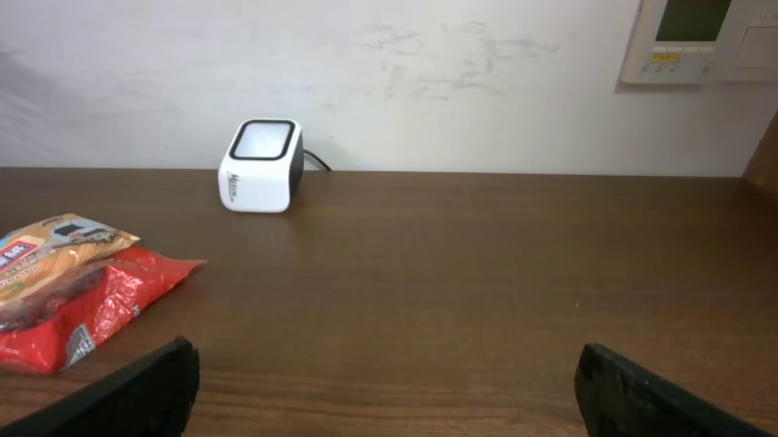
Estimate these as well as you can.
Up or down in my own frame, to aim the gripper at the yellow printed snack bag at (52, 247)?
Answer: down
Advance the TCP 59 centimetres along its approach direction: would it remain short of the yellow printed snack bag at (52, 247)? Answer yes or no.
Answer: no
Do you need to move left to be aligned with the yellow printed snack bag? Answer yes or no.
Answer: yes
